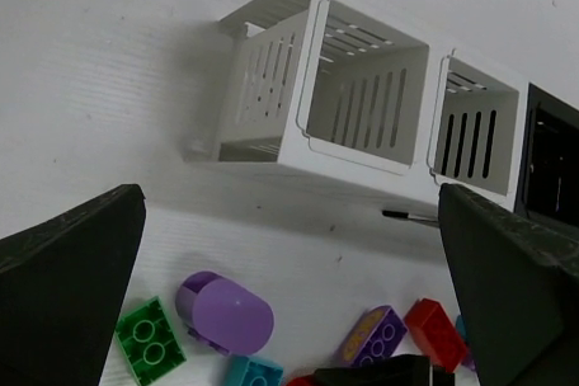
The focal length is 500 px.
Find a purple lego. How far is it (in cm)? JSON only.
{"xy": [222, 314], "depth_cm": 32.2}
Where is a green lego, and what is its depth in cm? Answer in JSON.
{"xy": [144, 333], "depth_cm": 30.7}
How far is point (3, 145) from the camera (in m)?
0.285
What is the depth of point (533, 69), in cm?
58.3
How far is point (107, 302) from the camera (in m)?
0.124
